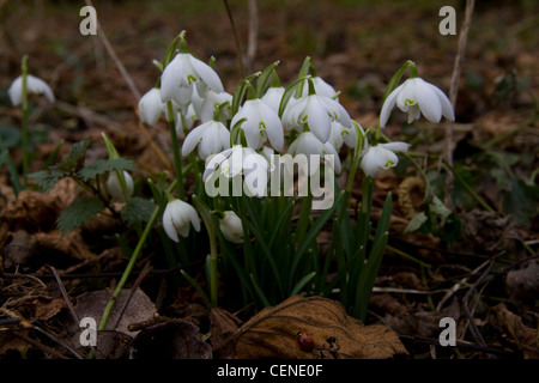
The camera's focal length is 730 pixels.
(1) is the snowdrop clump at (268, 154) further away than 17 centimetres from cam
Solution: Yes
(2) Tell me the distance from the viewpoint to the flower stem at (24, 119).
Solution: It's 44.9 centimetres away.
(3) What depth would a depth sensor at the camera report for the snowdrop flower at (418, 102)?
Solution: The snowdrop flower at (418, 102) sits about 31.5 centimetres away.
